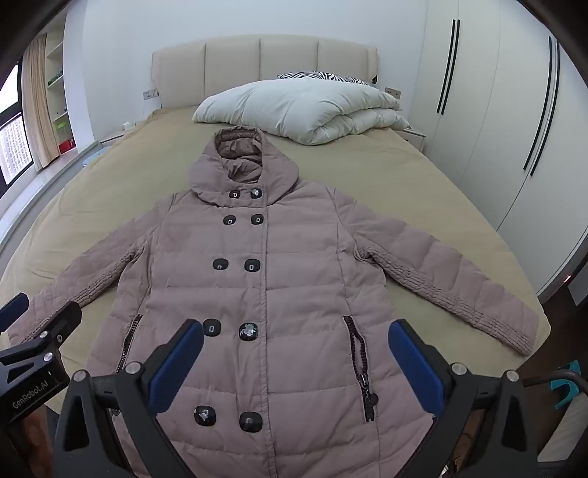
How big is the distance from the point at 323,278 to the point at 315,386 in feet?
0.52

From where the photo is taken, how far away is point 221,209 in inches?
17.59

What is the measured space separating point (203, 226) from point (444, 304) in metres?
0.49

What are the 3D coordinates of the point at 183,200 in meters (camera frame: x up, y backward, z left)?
(0.124, -0.465, 0.254)

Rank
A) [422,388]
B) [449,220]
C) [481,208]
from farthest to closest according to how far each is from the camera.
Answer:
[481,208]
[449,220]
[422,388]

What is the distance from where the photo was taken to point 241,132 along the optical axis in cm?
58.1

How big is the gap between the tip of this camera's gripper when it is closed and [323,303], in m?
0.18

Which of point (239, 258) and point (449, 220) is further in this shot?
point (449, 220)

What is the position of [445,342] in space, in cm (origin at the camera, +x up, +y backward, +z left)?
(-15.3, -31.3, -26.6)

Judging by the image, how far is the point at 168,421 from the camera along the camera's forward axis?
189mm

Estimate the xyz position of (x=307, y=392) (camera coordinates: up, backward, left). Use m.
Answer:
(-0.157, -0.224, -0.015)

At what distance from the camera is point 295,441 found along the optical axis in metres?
0.20

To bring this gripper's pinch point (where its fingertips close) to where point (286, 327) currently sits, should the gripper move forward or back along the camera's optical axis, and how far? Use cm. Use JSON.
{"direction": "forward", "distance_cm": 15.1}

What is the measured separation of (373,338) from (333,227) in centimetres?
22.4

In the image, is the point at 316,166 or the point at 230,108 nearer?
the point at 316,166

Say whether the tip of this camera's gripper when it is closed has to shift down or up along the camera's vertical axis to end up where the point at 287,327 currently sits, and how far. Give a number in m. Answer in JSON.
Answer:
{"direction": "down", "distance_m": 0.057}

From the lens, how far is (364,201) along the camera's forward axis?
56.5 centimetres

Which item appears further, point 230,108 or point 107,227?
point 230,108

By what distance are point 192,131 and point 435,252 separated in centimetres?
120.1

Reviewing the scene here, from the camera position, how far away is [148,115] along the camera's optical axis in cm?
129.8

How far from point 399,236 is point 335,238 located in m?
0.14

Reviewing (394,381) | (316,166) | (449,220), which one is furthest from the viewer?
(316,166)

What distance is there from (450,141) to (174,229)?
73.87 inches

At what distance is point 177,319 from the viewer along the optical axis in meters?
0.28

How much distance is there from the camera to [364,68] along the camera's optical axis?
1.32 m

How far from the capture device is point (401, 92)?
1.53 meters

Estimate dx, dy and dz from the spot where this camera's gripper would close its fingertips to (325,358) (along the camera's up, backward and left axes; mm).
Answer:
(-86, -119, -36)
